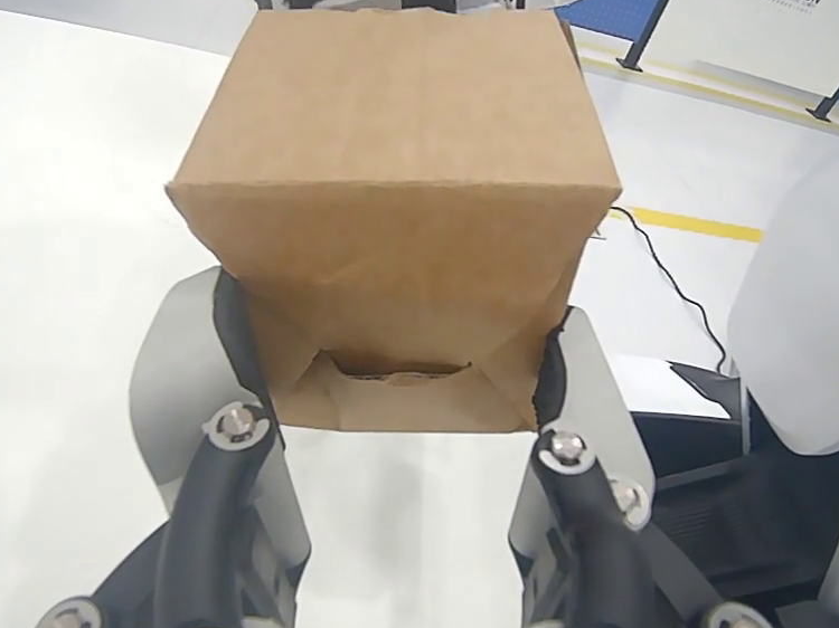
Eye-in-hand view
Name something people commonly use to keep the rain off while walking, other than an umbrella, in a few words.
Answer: A raincoat with a hood.
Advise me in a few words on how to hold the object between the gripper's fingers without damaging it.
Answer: Grip its sides gently, without crushing.
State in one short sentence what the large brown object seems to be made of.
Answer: It seems to be made of cardboard.
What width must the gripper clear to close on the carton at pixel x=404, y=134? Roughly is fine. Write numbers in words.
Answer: seven centimetres
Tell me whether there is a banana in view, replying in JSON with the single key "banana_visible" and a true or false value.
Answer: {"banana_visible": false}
